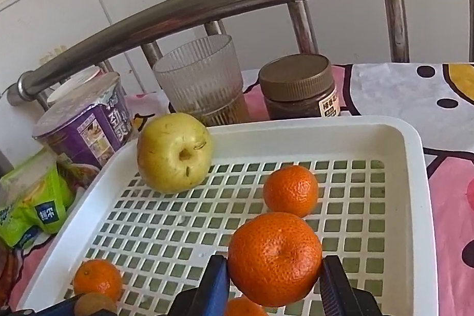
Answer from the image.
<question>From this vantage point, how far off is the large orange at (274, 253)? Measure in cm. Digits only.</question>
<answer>11.3</answer>
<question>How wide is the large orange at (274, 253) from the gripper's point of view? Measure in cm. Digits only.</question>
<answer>3.5</answer>
